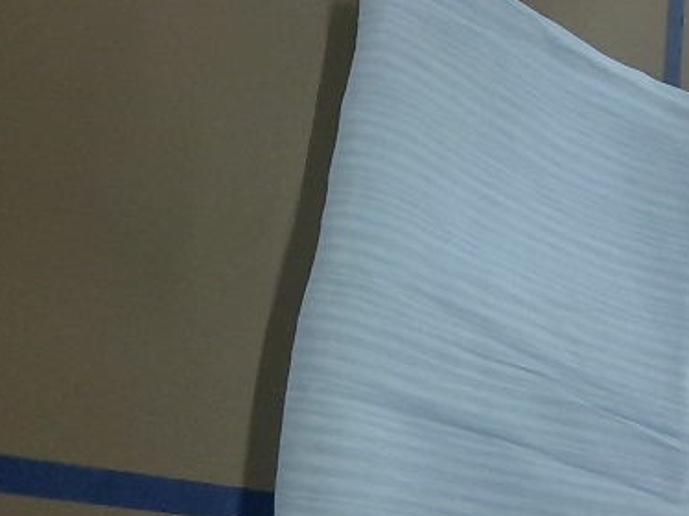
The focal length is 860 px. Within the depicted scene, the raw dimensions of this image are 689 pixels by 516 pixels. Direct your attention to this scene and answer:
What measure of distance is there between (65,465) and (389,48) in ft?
0.571

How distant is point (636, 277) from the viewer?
345 mm

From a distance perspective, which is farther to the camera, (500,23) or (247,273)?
(500,23)

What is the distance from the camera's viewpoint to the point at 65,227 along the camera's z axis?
26.7cm

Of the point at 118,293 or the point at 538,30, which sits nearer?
the point at 118,293

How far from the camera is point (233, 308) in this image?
0.927 ft

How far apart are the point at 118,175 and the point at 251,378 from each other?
76mm

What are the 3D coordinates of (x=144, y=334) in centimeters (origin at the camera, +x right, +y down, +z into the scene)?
(-6.0, 2.3, 27.0)

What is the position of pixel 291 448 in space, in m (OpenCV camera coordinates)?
(-0.016, 0.060, 0.276)

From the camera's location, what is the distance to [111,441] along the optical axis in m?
0.261

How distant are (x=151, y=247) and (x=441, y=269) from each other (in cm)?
10.0

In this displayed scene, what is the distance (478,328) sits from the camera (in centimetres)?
31.1

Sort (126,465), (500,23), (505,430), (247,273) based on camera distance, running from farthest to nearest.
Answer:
(500,23) → (505,430) → (247,273) → (126,465)

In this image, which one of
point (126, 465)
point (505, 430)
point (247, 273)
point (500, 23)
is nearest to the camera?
point (126, 465)

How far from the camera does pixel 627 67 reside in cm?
36.0

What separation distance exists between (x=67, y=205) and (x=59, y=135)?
0.022 metres

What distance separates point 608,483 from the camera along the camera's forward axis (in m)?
0.320

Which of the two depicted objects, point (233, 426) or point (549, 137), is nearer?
point (233, 426)

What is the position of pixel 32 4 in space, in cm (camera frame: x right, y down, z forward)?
(-9.7, -7.9, 27.5)

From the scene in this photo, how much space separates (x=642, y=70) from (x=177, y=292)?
0.747 feet

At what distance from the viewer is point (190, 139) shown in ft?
0.942

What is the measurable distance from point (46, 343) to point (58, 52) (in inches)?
3.56

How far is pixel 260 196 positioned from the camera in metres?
0.293
